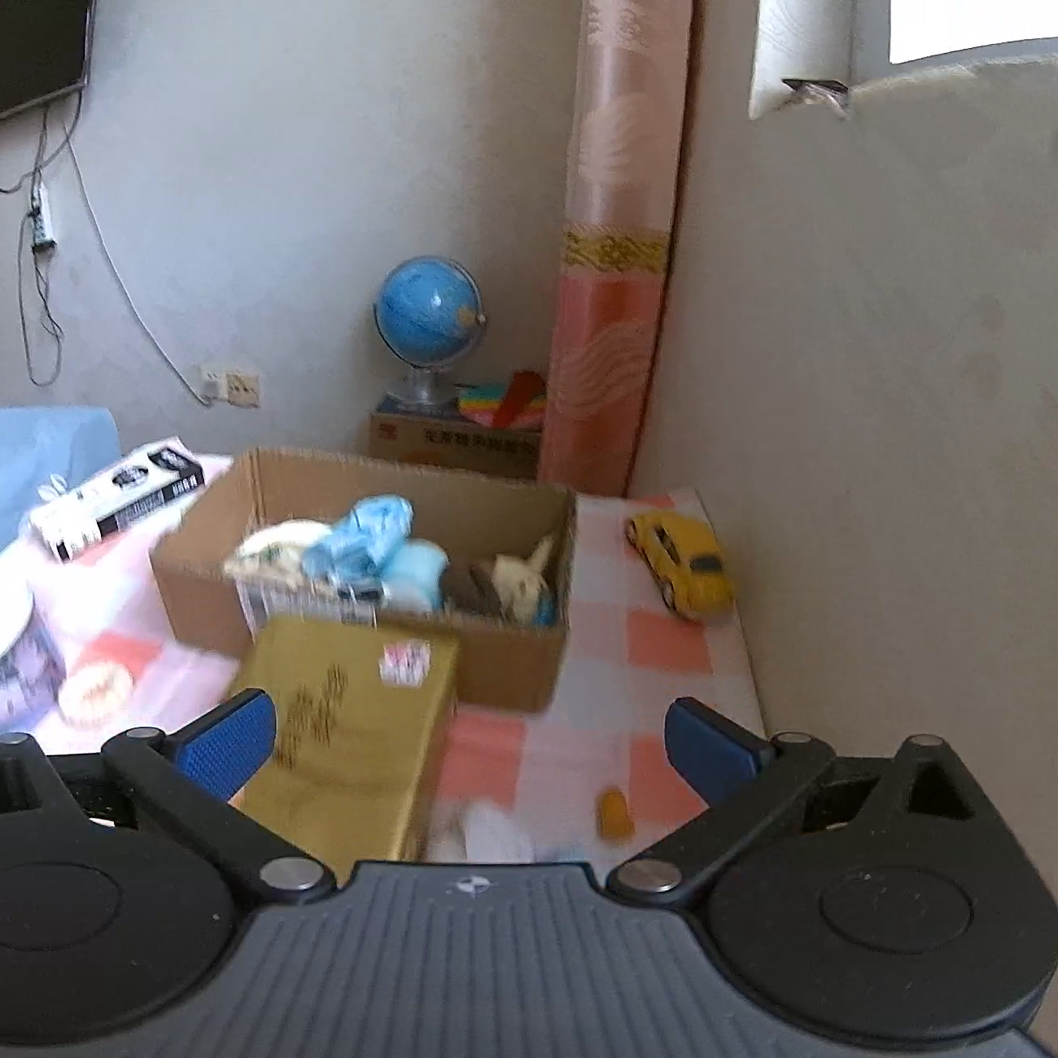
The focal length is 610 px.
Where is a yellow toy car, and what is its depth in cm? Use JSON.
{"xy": [685, 570], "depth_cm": 38.9}
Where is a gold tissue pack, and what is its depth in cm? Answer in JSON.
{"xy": [347, 733], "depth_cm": 22.9}
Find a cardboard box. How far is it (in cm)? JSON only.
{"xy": [510, 668], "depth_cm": 29.6}
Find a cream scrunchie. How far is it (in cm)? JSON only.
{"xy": [95, 692], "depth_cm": 29.3}
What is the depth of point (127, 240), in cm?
116.3
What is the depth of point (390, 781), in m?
0.213
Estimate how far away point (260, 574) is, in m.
0.347
